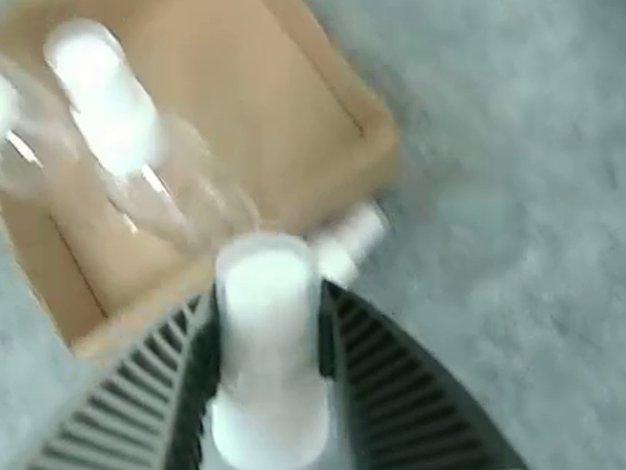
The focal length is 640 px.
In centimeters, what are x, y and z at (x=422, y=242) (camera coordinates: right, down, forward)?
(4.6, 0.3, 27.1)

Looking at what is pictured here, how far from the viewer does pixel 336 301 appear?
0.427 ft

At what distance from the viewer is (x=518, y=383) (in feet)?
0.851

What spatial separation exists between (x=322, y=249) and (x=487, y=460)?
0.195 m

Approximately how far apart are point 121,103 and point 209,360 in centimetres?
9.7

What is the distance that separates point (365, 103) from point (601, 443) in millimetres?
164

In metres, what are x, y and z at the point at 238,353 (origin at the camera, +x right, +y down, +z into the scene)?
(-0.015, 0.024, 0.127)

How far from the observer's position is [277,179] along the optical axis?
30.0 cm

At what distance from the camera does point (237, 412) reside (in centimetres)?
13.1

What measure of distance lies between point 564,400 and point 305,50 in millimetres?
190

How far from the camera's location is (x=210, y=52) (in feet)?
1.027

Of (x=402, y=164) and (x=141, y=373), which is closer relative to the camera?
(x=141, y=373)

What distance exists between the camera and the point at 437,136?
27.5 centimetres

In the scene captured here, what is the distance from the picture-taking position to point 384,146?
250 mm

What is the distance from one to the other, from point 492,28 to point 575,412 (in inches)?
6.40

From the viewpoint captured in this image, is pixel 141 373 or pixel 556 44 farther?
pixel 556 44

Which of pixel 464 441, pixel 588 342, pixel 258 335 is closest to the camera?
pixel 464 441

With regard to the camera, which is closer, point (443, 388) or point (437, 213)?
point (443, 388)

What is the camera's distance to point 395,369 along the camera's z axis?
0.108 meters

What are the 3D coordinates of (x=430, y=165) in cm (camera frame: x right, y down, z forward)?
(5.1, -3.0, 27.4)

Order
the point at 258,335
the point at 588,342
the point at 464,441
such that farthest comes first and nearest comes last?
the point at 588,342, the point at 258,335, the point at 464,441

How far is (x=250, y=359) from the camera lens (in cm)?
12.7

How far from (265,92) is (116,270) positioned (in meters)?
0.112
